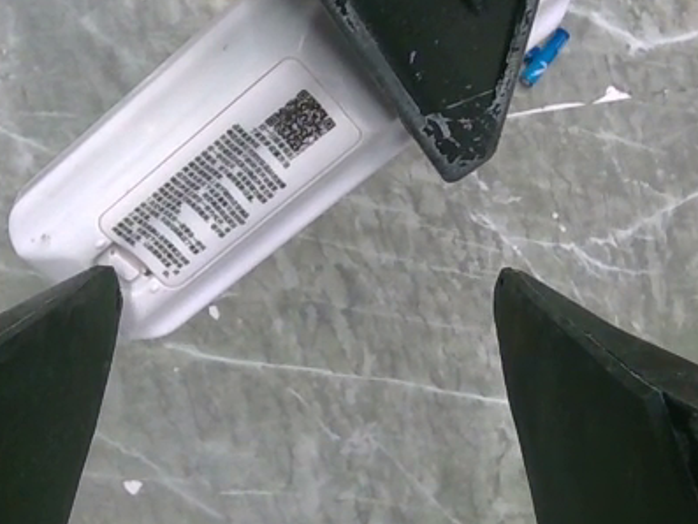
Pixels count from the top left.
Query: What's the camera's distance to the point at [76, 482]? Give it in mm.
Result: 129 mm
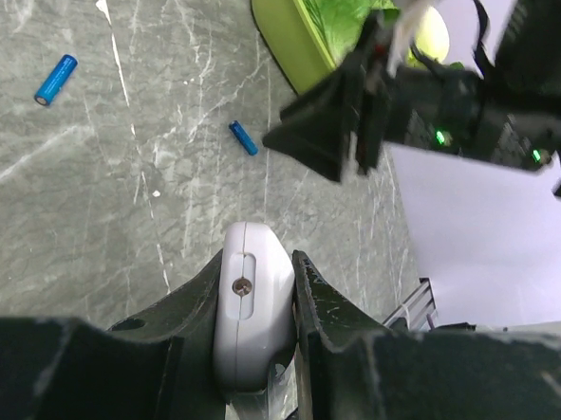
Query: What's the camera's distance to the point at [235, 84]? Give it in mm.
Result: 424 mm
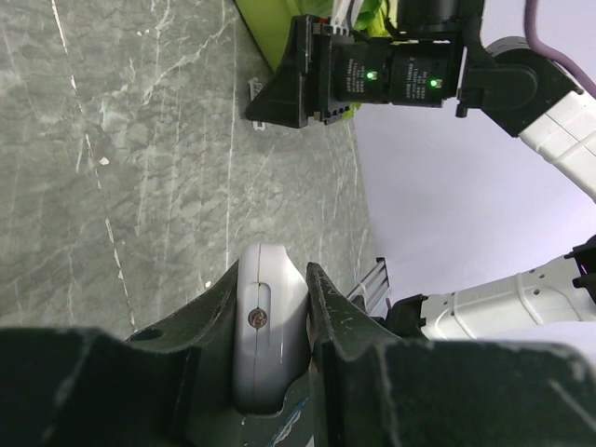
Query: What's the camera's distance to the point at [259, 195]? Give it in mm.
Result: 436 mm
